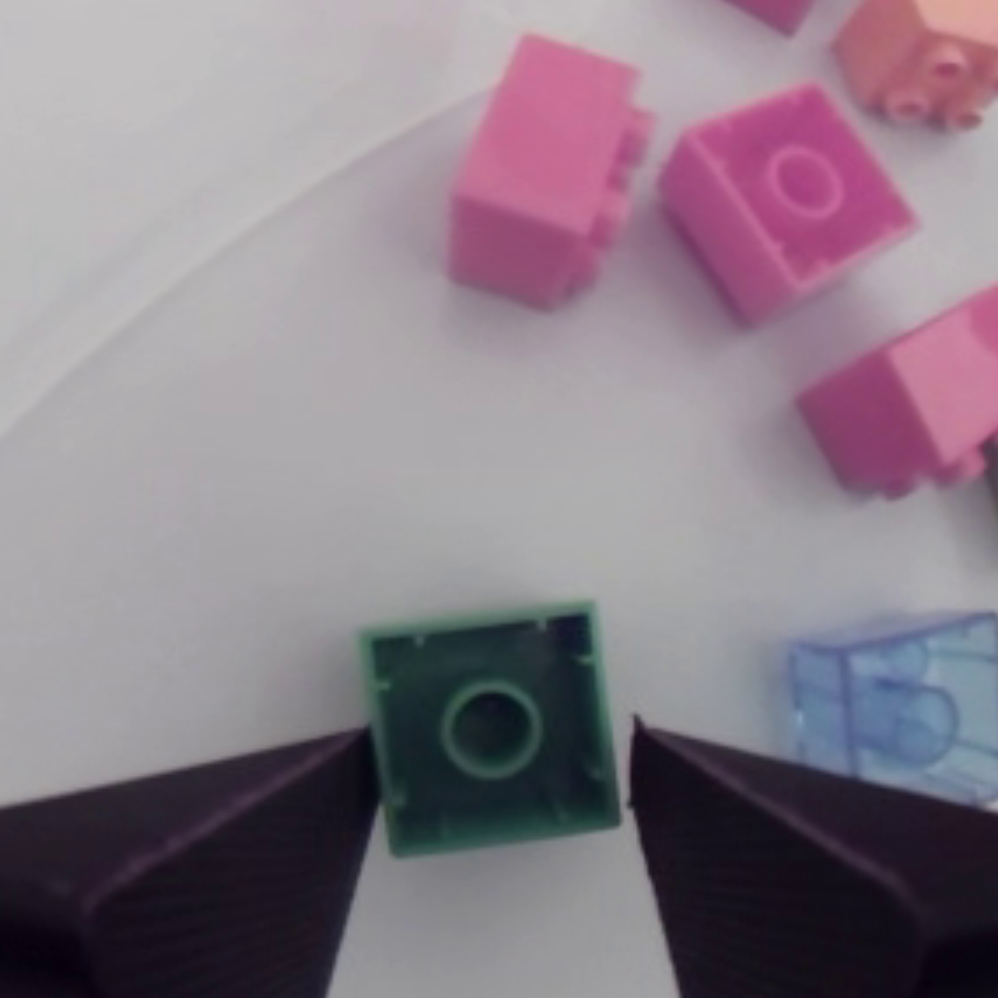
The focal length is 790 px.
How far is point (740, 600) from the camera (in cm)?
12.9
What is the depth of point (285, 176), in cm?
12.7
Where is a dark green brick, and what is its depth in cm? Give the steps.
Pixel: (484, 684)
Edge pixels: (477, 619), (505, 841)
Size in pixels = √((505 - 477)² + (841 - 619)²) = 224 px
Actual size ≈ 3.0 cm
Depth = focal length · actual size / size in pixels = 790 · 3.0 / 224 = 10.6 cm
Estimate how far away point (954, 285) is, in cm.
13.7
